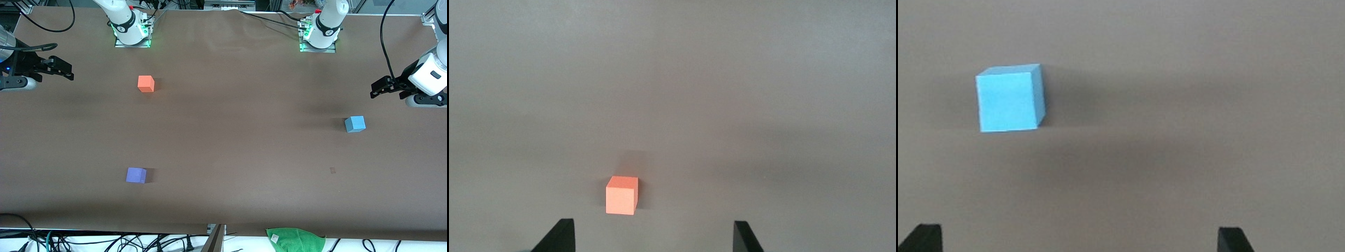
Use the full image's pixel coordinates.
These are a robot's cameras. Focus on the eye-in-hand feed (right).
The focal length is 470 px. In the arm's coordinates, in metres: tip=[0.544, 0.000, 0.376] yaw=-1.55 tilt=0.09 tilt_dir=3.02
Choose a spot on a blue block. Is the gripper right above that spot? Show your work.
Blue block: pixel (1010, 99)
Spot straight below the gripper: (1106, 54)
Error right in the image ≈ -0.100 m
Error up in the image ≈ -0.034 m
Image right, in the arm's axes = (cos(yaw), sin(yaw)) = (cos(-1.55), sin(-1.55)) = (0.021, -1.000)
Image up, in the arm's axes = (-sin(yaw), cos(yaw)) = (1.000, 0.021)
Move = error right · image right + error up · image up = -0.100 · (0.021, -1.000) + (-0.034) · (1.000, 0.021) = (-0.036, 0.099) m
Goal = tip + move = (0.544, 0.000) + (-0.036, 0.099) = (0.508, 0.099) m
Length of the move = √((-0.036)² + 0.099²) = 0.105 m
Lined up (within 0.02 m)? 0.105 ≥ 0.02, so no
